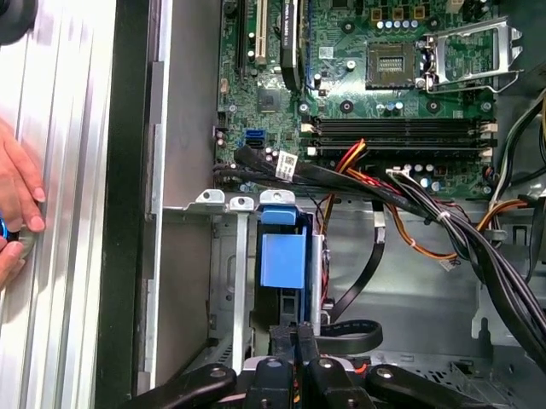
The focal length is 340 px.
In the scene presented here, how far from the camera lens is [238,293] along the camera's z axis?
0.171m

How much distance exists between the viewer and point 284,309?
0.556ft

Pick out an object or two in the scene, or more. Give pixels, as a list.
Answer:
- flat black disk wire (348,345)

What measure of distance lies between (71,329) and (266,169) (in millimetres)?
277

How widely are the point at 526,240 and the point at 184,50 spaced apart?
0.275 meters

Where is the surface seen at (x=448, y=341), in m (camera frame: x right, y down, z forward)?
(0.159, 0.120, 0.301)

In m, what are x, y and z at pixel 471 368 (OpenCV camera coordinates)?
(0.174, 0.139, 0.290)

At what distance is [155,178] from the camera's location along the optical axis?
0.166 metres

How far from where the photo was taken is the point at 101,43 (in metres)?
0.362

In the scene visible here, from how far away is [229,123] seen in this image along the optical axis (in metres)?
0.316

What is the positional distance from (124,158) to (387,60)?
0.248 meters

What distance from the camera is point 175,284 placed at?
23.8 centimetres

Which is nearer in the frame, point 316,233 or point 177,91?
point 316,233

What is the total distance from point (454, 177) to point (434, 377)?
169 mm

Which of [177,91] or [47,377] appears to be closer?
[177,91]

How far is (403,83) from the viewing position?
29.6 cm

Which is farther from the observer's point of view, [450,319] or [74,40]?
[74,40]

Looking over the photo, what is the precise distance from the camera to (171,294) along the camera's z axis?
0.750 feet
